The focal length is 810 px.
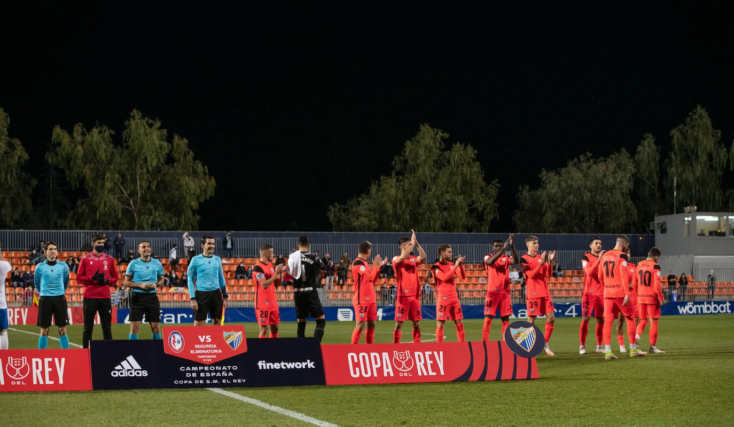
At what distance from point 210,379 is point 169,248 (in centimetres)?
3114

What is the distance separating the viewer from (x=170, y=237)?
41344 mm

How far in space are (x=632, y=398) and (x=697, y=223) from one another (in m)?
41.6

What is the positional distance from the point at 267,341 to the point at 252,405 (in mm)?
1699

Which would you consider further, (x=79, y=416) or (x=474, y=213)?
(x=474, y=213)

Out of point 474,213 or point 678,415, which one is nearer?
point 678,415

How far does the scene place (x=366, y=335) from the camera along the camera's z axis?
14164mm

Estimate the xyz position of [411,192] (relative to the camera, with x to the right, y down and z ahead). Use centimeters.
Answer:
(323, -154, 5906)

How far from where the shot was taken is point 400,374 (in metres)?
11.2

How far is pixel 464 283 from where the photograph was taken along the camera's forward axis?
39781mm

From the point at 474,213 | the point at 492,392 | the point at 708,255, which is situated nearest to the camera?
the point at 492,392

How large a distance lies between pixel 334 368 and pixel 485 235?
36026 mm

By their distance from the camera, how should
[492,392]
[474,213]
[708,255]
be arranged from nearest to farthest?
[492,392] → [708,255] → [474,213]

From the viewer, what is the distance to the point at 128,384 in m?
10.4

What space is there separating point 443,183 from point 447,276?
4450 centimetres

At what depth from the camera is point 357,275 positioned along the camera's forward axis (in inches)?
541

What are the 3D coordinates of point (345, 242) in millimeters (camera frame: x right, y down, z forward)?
(-1146, 1581, 43812)

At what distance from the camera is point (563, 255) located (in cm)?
4675

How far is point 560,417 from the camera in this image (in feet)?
27.7

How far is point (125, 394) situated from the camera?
33.3 ft

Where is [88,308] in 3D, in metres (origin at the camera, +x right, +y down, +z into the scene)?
(-4.84, 1.65, 14.02)

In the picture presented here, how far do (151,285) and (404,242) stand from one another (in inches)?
180
